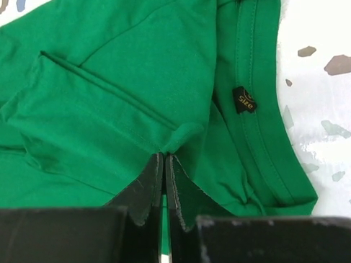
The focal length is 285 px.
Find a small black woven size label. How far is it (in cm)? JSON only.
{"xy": [243, 99], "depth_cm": 18.8}
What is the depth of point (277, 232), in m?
0.032
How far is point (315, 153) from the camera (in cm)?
18.5
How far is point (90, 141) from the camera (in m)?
0.234
